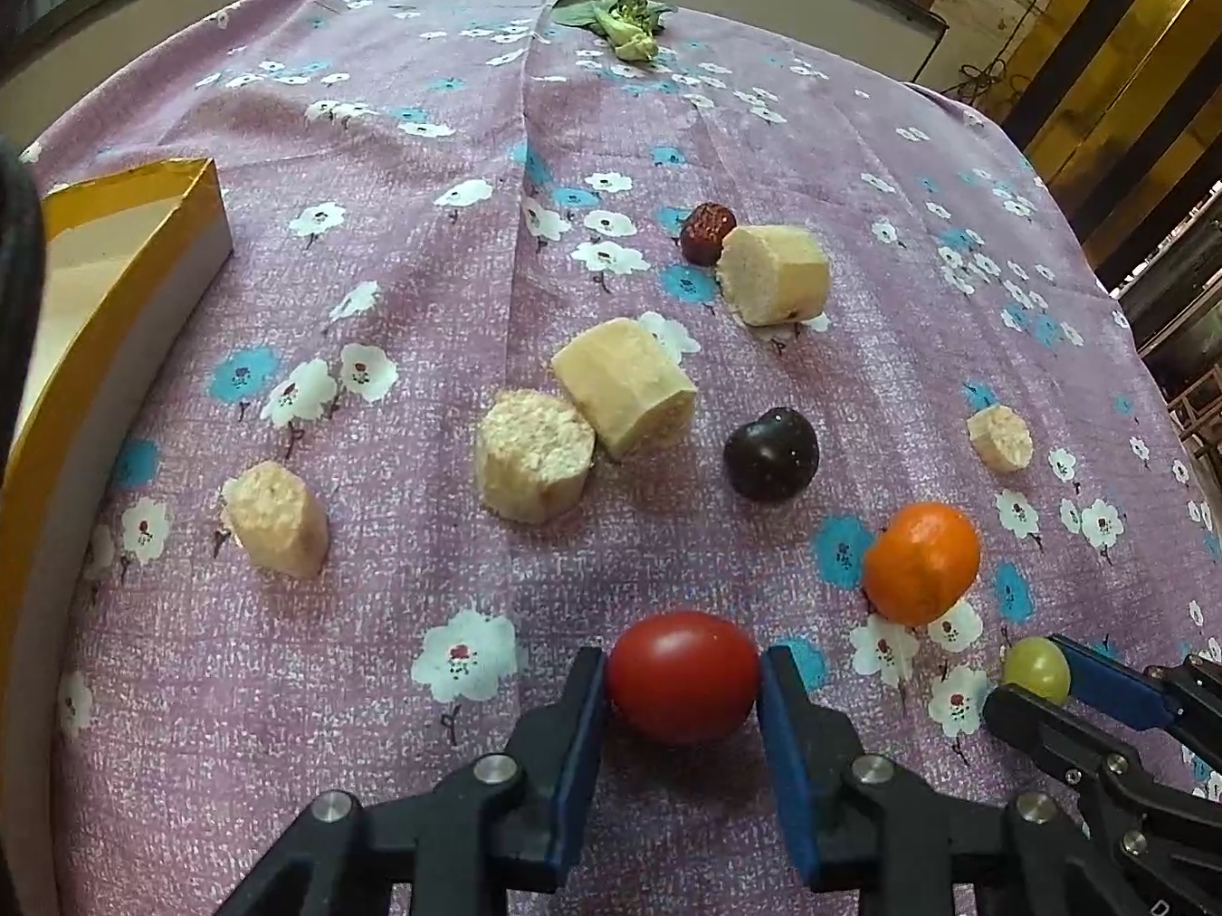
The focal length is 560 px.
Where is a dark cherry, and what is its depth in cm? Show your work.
Pixel: (771, 454)
Edge pixels: (729, 482), (815, 434)
Apparent size = √((815 - 729)² + (482 - 434)²) = 98 px
True size ≈ 2.8 cm
Depth = focal length × true size / apparent size = 560 × 2.8 / 98 = 16.0 cm
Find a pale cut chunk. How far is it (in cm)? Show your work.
Pixel: (615, 368)
Edge pixels: (584, 417), (670, 359)
Apparent size = √((670 - 584)² + (417 - 359)²) = 104 px
True size ≈ 2.7 cm
Depth = focal length × true size / apparent size = 560 × 2.7 / 104 = 14.5 cm
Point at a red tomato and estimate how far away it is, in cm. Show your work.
Pixel: (681, 679)
Edge pixels: (606, 678), (758, 678)
Apparent size = 758 - 606 = 152 px
True size ≈ 3.1 cm
Depth = focal length × true size / apparent size = 560 × 3.1 / 152 = 11.4 cm
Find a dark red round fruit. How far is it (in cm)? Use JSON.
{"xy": [711, 221], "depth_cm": 19.2}
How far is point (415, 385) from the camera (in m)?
0.141
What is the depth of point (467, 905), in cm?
5.0
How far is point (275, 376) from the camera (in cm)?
13.2
